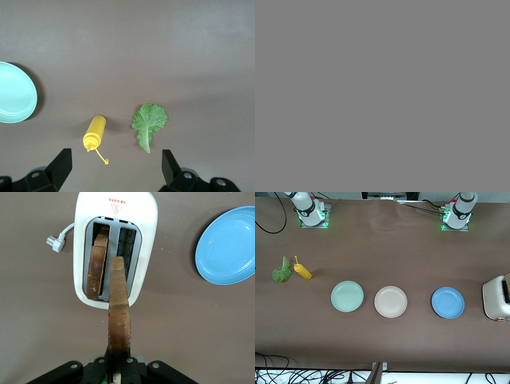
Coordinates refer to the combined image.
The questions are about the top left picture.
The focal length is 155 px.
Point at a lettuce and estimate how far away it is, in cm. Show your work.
Pixel: (149, 122)
Edge pixels: (138, 140), (157, 105)
Size in pixels = √((157 − 138)² + (140 − 105)²) = 40 px
True size ≈ 14.2 cm
Depth = focal length × true size ÷ size in pixels = 155 × 14.2 ÷ 40 = 55.0 cm
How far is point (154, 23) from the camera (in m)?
0.46
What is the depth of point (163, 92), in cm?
52.1
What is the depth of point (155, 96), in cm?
52.3
